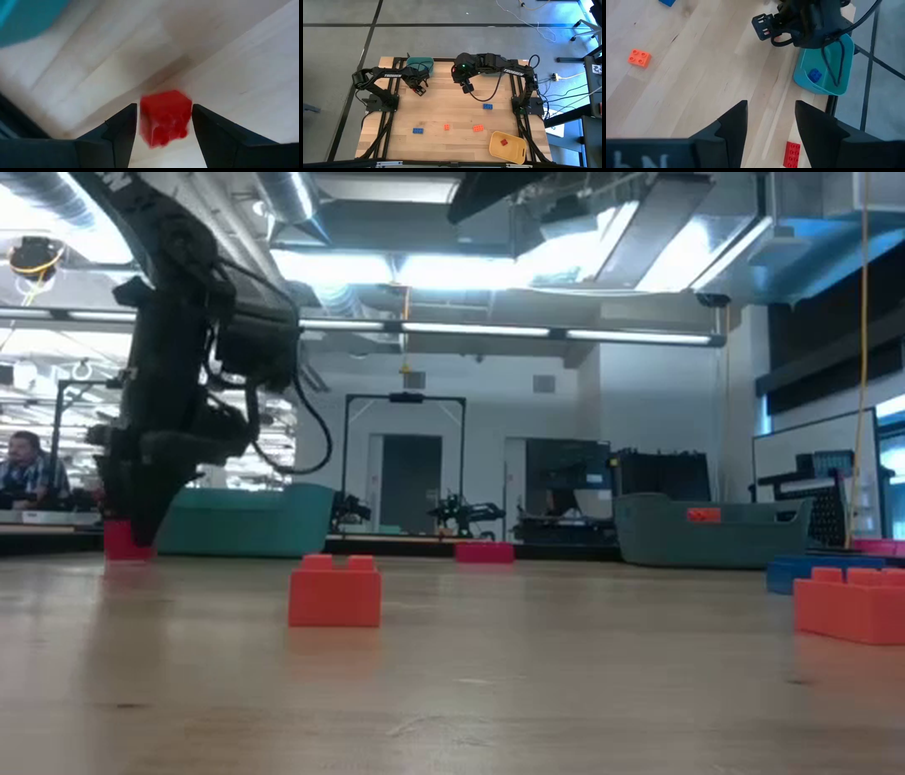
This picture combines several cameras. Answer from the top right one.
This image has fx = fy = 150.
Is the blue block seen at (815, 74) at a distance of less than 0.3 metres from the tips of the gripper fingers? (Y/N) N
